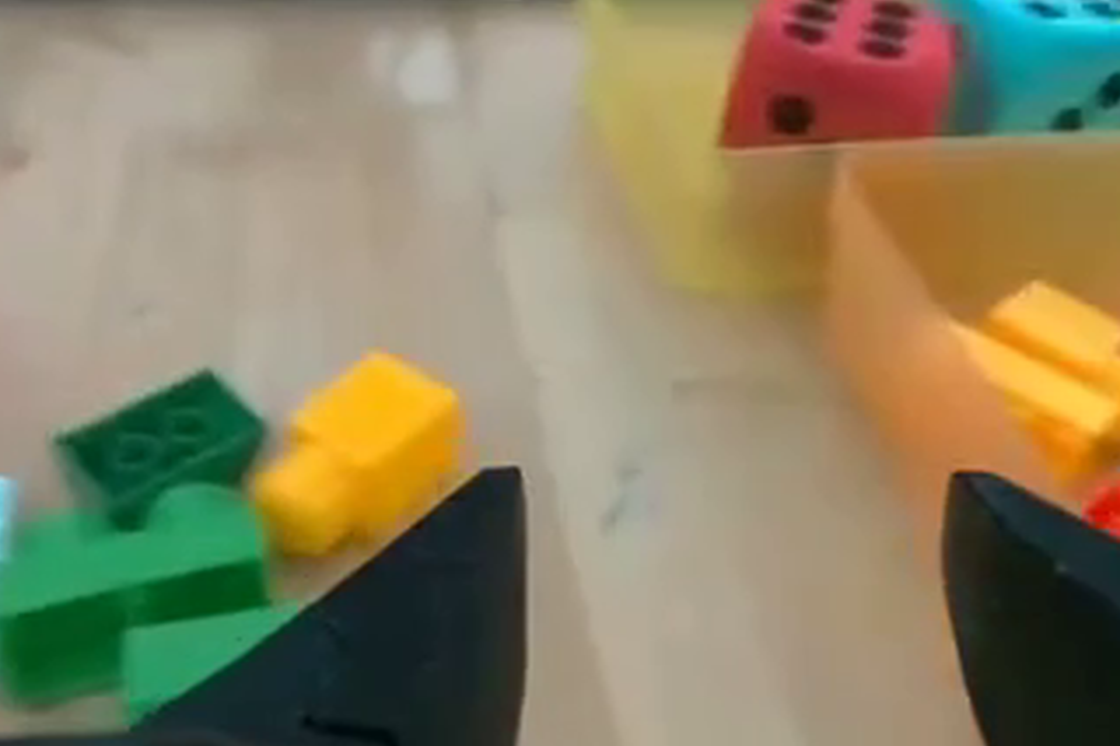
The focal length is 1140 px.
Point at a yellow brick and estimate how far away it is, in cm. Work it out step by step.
Position in the image: (1041, 320)
Endpoints: (1005, 302), (1112, 356)
Span in pixels = √((1112 − 1005)² + (356 − 302)²) = 120 px
True span ≈ 3.8 cm
Distance = focal length × true span ÷ span in pixels = 1140 × 3.8 ÷ 120 = 36.1 cm
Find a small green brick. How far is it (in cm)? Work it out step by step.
Position in the image: (180, 439)
Endpoints: (78, 493), (249, 413)
Span in pixels = √((249 − 78)² + (493 − 413)²) = 189 px
True span ≈ 4.9 cm
Distance = focal length × true span ÷ span in pixels = 1140 × 4.9 ÷ 189 = 29.6 cm
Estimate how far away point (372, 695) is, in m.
0.064
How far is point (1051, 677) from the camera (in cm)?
8.4
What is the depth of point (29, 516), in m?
0.313
